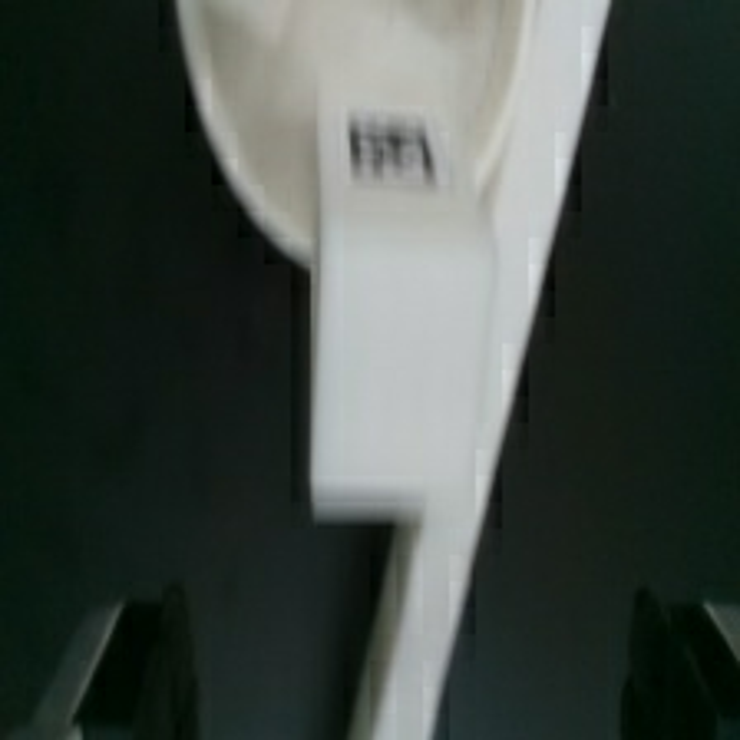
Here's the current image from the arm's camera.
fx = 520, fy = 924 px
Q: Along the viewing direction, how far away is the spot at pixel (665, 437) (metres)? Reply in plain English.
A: Seen from the camera, the spot at pixel (665, 437) lies at a depth of 0.220 m.
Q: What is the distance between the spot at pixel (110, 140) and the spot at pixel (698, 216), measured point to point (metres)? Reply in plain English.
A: The distance separating the spot at pixel (110, 140) and the spot at pixel (698, 216) is roughly 0.214 m.
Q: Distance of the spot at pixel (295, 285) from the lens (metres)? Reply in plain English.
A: The distance from the camera to the spot at pixel (295, 285) is 0.190 m.
